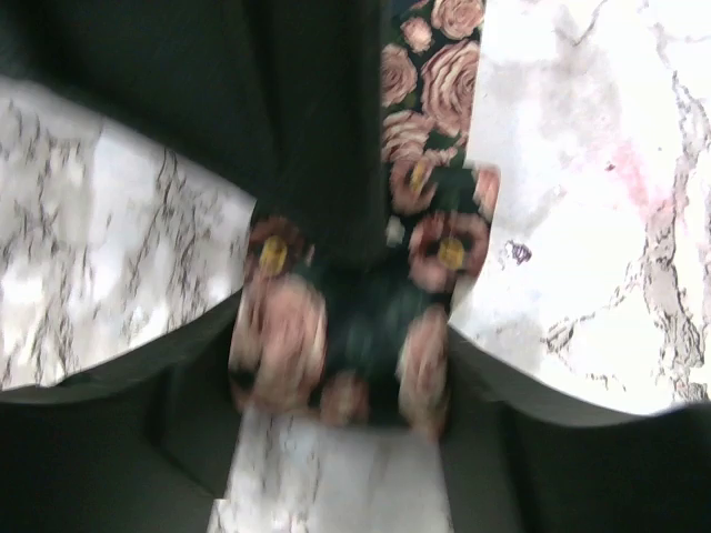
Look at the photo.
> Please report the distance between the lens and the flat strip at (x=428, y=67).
Depth: 16.5 centimeters.
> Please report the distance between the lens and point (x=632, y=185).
Depth: 16.3 centimeters.
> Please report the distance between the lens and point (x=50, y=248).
Depth: 16.1 centimeters.
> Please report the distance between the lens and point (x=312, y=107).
Depth: 9.0 centimeters.
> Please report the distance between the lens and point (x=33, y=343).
Depth: 15.6 centimeters.
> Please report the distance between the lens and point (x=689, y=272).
Depth: 15.9 centimeters.
